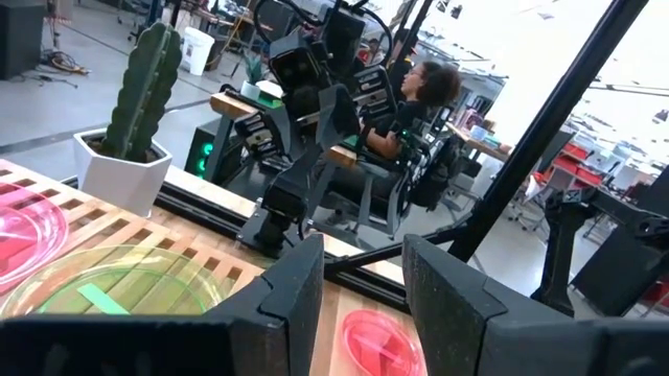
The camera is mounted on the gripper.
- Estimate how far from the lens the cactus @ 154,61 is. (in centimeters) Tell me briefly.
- Somewhere near 51.2 cm.
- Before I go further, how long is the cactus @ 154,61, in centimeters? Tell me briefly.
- Roughly 22.1 cm at its longest.
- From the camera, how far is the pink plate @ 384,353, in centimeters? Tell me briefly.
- Around 59.5 cm.
